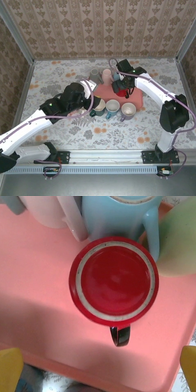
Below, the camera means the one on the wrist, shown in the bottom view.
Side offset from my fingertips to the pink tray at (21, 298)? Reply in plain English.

The arm's lateral step to align the jaws with the pink tray at (21, 298) is 0.107 m to the left.

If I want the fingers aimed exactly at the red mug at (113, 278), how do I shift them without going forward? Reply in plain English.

You point straight at the red mug at (113, 278) after moving 0.012 m to the right and 0.025 m up.

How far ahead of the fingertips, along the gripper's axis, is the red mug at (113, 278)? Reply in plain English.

The approach depth from the fingertips to the red mug at (113, 278) is about 0.064 m.

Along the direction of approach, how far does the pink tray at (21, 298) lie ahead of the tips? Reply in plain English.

Depth-wise, along the approach, the pink tray at (21, 298) lies in front of the fingers by 0.124 m.

